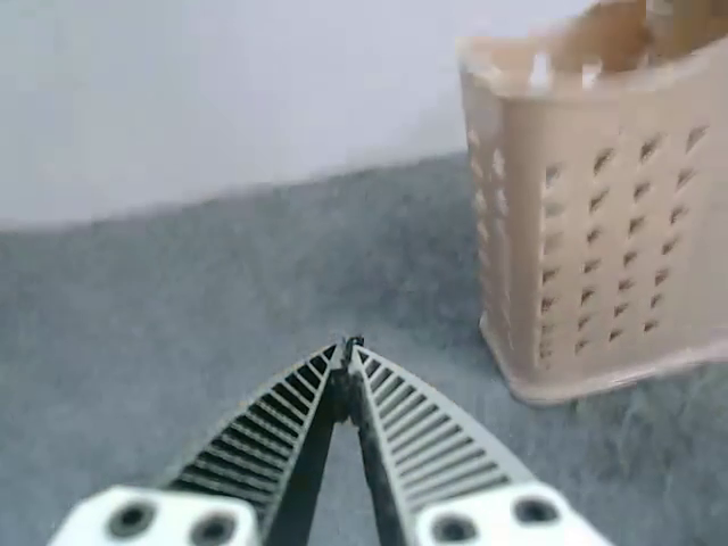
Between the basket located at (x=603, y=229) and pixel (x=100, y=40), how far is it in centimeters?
Just about 40.3 centimeters.

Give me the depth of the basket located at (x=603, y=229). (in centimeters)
It's roughly 18.4 centimeters from the lens.

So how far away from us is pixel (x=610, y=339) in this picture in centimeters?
Estimated at 22.7 centimeters.

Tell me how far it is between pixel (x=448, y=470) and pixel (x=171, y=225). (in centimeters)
Looks like 43.0 centimeters.

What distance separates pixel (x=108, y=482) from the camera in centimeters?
26.2 centimeters from the camera.

